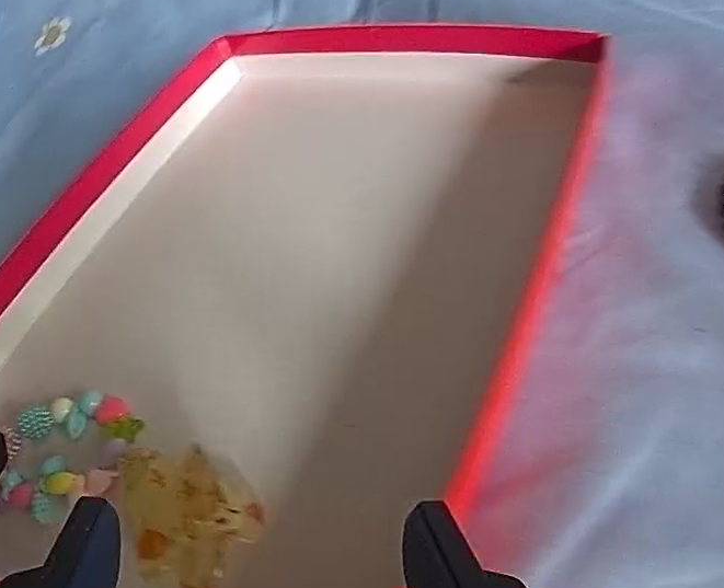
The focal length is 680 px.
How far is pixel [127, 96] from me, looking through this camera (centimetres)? Approx. 42.2 centimetres
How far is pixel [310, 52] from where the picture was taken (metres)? Approx. 0.334 metres
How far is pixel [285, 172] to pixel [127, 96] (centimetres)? Approx. 19.6 centimetres
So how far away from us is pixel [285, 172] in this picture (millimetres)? Approx. 292 millimetres
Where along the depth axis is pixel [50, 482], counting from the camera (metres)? Approx. 0.201 metres
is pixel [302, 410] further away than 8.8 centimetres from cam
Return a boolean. True
